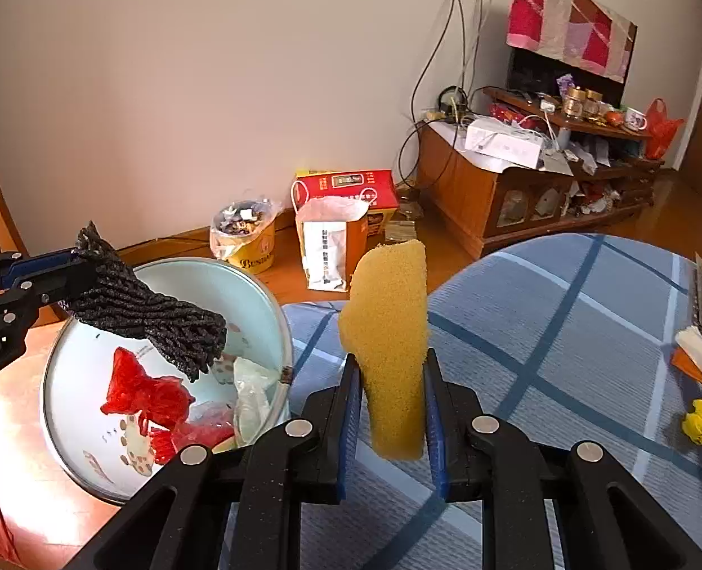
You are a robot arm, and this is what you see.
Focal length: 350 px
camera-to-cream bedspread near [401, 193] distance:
can't see any cream bedspread
camera depth of the yellow sponge:
11.5 cm
